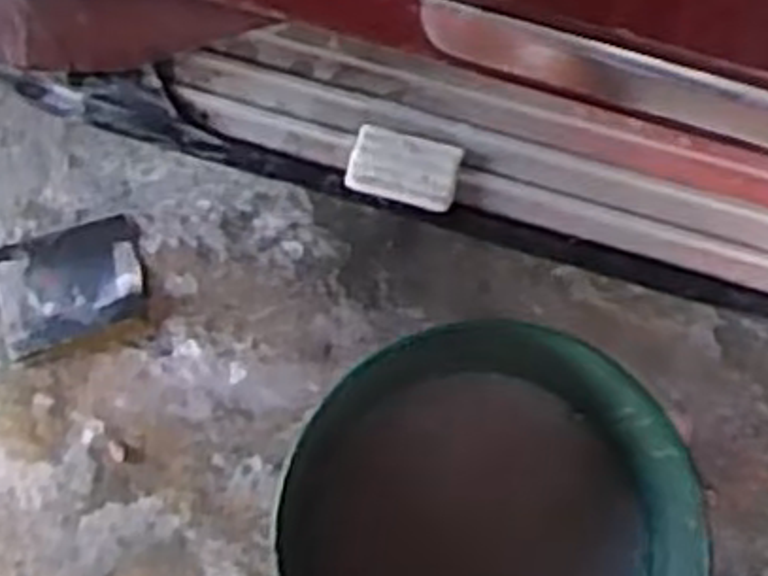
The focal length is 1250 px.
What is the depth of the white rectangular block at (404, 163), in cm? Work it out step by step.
Endpoints: (349, 153), (458, 182)
Real span ≈ 8.0 cm
Span in the image = sqrt((458 - 349)^2 + (182 - 153)^2) = 113 px
Depth = focal length * real span / span in the image = 1250 * 8.0 / 113 = 88.5 cm
